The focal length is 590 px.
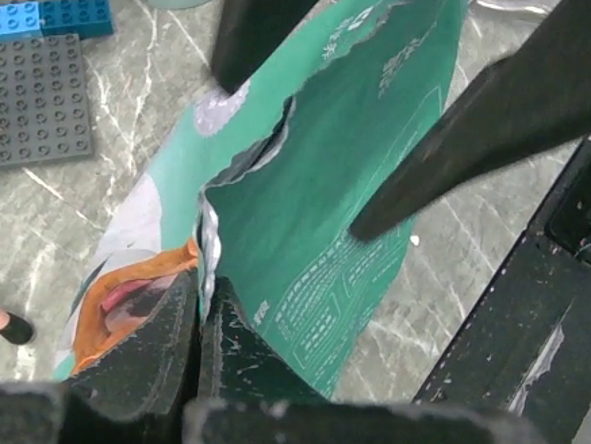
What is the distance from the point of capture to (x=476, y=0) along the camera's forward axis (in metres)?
0.642

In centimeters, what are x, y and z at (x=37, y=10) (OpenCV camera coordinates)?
(-23.8, -19.5, 51.2)

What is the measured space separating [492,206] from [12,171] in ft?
1.422

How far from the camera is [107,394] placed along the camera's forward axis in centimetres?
7.4

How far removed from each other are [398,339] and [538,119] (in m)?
0.418

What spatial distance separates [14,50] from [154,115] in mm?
141

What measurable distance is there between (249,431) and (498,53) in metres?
0.651

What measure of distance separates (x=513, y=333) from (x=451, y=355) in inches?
2.31

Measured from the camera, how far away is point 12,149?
47.4 cm

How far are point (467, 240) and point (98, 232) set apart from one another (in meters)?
0.325

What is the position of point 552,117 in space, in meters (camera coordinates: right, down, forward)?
(0.040, -0.017, 0.096)

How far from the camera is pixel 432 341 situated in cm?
50.1

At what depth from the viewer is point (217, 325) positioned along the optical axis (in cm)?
10.5

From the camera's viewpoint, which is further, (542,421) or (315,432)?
(542,421)

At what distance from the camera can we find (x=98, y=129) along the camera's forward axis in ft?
1.692

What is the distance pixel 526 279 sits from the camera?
0.534 m

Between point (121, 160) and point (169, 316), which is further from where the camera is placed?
point (121, 160)

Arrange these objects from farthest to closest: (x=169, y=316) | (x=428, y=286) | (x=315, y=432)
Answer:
(x=428, y=286) → (x=169, y=316) → (x=315, y=432)

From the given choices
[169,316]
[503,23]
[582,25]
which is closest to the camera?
[582,25]

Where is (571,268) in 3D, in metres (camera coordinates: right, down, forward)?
(0.242, 0.041, 0.543)

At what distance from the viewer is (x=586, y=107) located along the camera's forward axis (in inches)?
3.65

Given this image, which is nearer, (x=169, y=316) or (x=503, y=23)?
(x=169, y=316)

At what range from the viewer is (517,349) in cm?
50.9
